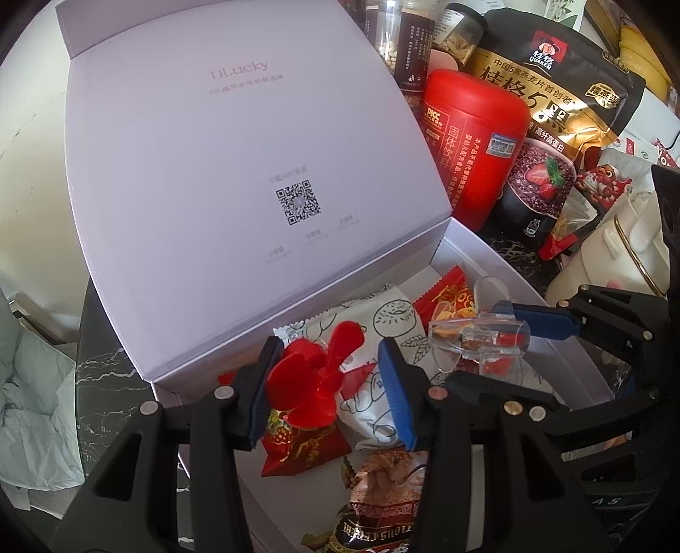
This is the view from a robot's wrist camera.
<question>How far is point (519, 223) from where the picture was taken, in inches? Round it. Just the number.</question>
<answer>10</answer>
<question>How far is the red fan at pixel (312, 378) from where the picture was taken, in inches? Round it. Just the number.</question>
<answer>4</answer>
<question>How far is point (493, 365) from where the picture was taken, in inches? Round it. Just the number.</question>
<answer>4</answer>
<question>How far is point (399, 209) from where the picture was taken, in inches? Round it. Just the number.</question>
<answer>6</answer>
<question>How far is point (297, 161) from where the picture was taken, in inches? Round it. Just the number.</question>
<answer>5</answer>
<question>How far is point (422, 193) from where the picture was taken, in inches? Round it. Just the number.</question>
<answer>6</answer>
